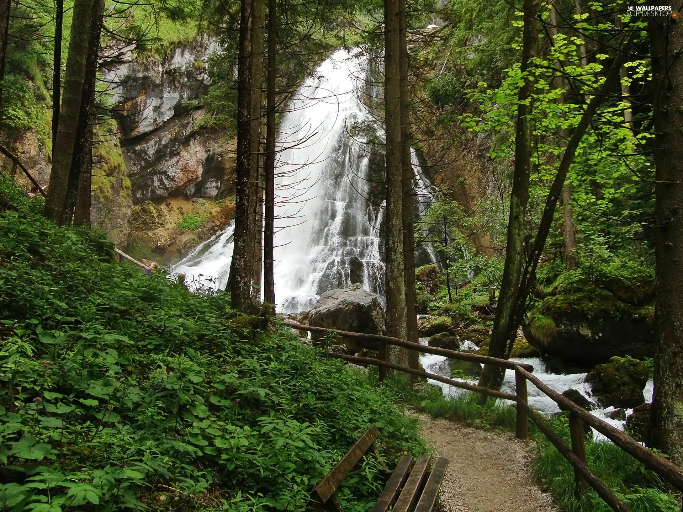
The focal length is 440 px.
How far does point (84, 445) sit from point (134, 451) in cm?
27

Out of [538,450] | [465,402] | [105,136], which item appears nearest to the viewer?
[538,450]

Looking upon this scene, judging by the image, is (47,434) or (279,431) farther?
(279,431)

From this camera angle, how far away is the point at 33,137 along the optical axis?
55.4ft

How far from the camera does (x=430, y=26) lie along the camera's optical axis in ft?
99.7

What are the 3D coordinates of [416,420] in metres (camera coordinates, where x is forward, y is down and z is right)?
(5.53, 2.05, 0.93)

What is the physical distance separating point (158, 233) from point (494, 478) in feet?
79.5

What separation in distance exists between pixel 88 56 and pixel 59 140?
2.86 m

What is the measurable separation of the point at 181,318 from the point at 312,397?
1565mm

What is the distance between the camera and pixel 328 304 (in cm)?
1178

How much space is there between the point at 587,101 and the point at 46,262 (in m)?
13.5

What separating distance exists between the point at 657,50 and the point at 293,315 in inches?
536

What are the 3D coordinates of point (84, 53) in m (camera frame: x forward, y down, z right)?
(6.90, -3.15, -4.00)

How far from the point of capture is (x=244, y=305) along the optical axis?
6.24 m

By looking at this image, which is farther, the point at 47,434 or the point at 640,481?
the point at 640,481

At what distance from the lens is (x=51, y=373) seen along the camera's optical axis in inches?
111

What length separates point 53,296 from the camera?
154 inches

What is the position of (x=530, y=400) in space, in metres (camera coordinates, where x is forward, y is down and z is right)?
(9.51, 3.09, 4.04)

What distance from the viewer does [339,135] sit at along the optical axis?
83.6 feet

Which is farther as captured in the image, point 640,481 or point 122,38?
point 122,38

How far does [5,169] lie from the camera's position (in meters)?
13.0

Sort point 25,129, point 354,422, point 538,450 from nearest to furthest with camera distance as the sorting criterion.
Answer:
point 354,422 < point 538,450 < point 25,129

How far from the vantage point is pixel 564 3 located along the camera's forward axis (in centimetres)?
1493
